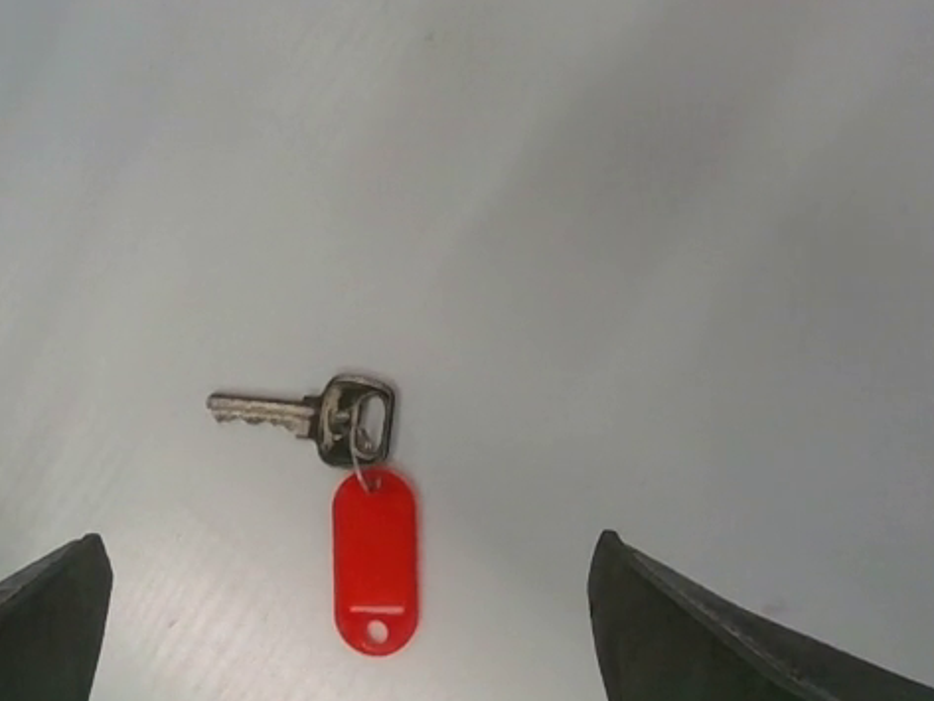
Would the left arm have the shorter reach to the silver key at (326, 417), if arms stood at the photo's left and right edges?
yes
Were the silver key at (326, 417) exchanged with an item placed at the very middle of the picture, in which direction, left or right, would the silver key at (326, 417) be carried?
right
